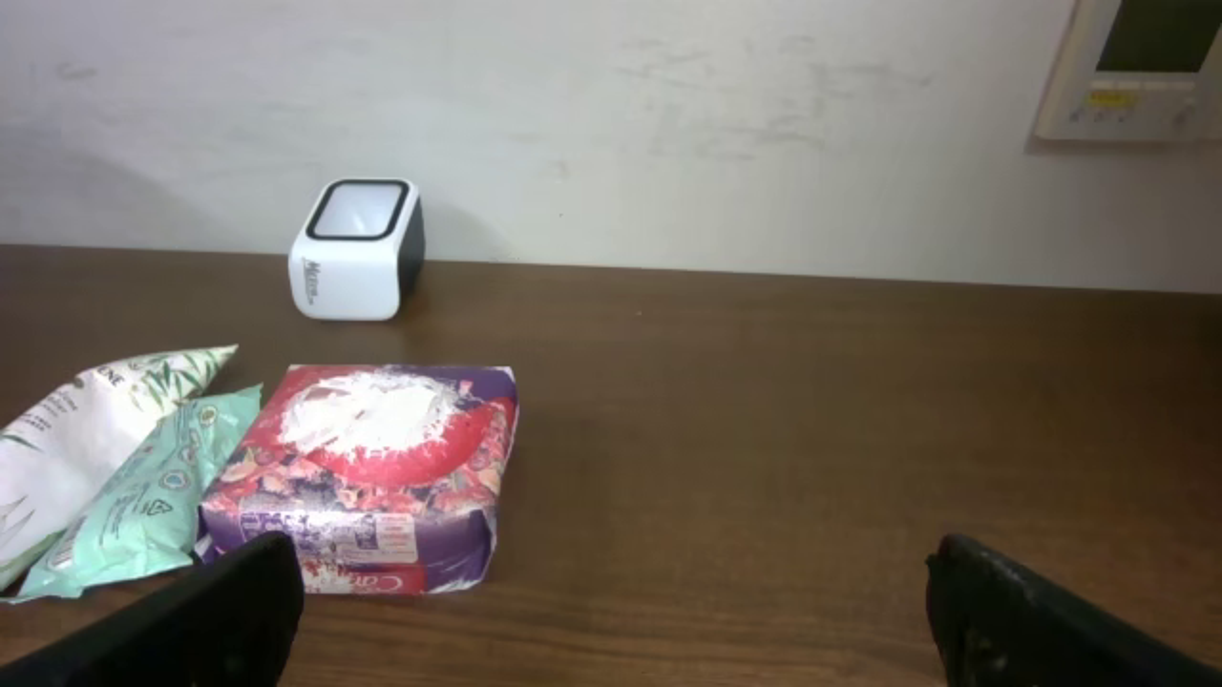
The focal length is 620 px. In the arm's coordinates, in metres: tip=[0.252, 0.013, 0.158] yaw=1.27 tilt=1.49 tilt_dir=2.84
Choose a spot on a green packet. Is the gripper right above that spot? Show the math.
Green packet: at (128, 541)
Where the gripper would land: below the image
Offset right in the image ~ -0.210 m
Offset up in the image ~ 0.127 m
Image right, in the arm's axes = (cos(yaw), sin(yaw)) = (cos(1.27), sin(1.27)) = (0.296, 0.955)
Image up, in the arm's axes = (-sin(yaw), cos(yaw)) = (-0.955, 0.296)
Move = offset right * image right + offset up * image up = -0.210 * (0.296, 0.955) + 0.127 * (-0.955, 0.296) = (-0.183, -0.163) m
Target = tip + move = (0.252, 0.013) + (-0.183, -0.163) = (0.069, -0.150) m
Length of the move = sqrt((-0.183)**2 + (-0.163)**2) = 0.245 m
Lined up (within 0.02 m)? 0.245 >= 0.02, so no
